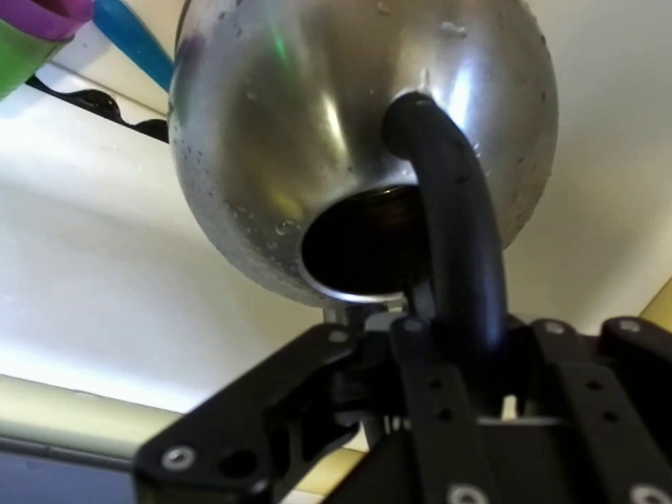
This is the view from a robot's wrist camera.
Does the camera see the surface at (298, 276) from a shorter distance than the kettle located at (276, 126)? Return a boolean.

false

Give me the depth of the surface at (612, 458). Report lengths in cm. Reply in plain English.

The camera is separated from the surface at (612, 458) by 7.6 centimetres.

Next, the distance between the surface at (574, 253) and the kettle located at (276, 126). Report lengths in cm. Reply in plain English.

Straight-line distance, the surface at (574, 253) to the kettle located at (276, 126): 21.4 centimetres.

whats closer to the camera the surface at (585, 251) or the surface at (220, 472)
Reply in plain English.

Of the surface at (585, 251) and the surface at (220, 472), nearest the camera position is the surface at (220, 472).

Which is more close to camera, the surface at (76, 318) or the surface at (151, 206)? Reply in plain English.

When the surface at (76, 318) and the surface at (151, 206) are compared by distance to the camera, the closer is the surface at (76, 318).

